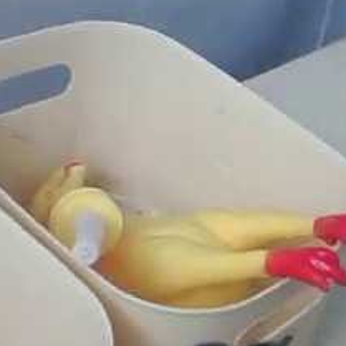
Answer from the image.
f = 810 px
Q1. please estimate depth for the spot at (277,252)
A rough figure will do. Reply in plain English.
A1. Maybe 390 millimeters.

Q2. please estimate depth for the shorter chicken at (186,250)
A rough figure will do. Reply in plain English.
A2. Maybe 432 millimeters.

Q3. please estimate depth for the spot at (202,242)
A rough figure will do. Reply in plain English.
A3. Maybe 449 millimeters.

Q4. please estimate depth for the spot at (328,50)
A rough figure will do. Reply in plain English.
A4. Maybe 872 millimeters.

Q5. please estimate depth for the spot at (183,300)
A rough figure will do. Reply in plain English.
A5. Maybe 434 millimeters.

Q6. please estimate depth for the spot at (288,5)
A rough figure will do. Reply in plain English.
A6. Maybe 976 millimeters.

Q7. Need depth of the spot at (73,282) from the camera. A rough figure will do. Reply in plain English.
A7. Maybe 370 millimeters.

